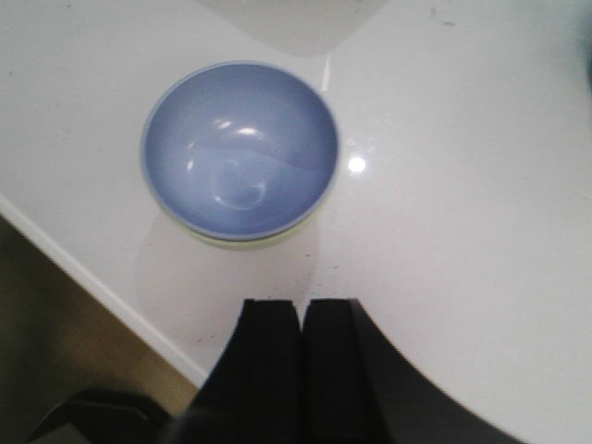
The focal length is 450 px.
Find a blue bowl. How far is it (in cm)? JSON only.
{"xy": [239, 142], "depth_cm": 36.7}
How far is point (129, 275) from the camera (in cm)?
34.3
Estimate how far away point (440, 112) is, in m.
0.417
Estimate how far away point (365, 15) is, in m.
0.471
